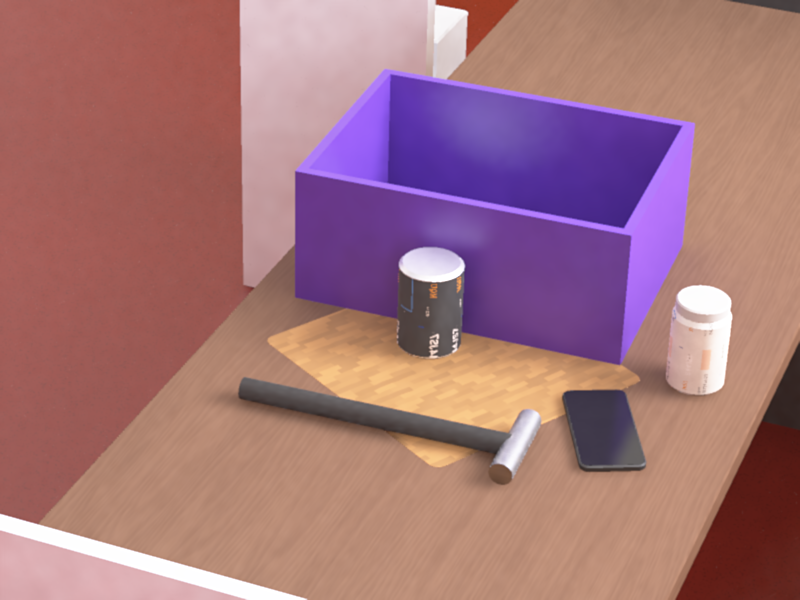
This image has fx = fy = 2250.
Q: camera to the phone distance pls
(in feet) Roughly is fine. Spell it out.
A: eight feet
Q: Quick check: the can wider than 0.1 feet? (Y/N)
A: Y
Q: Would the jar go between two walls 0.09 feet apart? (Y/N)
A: N
